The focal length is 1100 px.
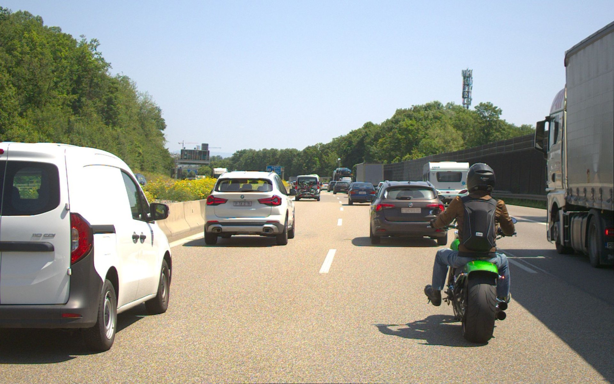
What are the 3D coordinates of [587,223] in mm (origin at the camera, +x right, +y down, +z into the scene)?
(5299, 662, 20536)

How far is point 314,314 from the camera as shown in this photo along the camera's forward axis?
1237 centimetres

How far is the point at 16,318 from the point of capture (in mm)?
8020

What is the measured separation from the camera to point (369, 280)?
16585 millimetres

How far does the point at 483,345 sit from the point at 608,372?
1.10m

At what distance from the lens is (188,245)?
2490 cm

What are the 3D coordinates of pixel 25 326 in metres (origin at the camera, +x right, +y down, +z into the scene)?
(-2.05, 1.01, 8.02)

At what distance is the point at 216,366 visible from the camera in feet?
29.1

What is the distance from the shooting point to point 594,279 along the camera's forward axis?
1720cm

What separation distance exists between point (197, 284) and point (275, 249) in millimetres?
7973

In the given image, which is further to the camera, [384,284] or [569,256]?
[569,256]

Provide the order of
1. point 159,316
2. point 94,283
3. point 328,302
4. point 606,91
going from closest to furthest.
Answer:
point 94,283 < point 159,316 < point 328,302 < point 606,91

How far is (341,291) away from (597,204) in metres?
6.46

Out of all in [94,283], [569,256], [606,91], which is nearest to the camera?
[94,283]

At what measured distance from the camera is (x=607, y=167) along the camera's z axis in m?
18.5

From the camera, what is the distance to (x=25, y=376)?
8.39 meters

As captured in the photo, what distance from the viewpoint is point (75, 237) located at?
832 cm

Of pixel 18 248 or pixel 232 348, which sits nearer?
pixel 18 248

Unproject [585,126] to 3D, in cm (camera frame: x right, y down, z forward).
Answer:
(532, -116, 2079)

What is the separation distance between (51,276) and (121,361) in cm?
138

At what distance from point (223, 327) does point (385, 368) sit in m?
2.81

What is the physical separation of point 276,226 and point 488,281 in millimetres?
14121
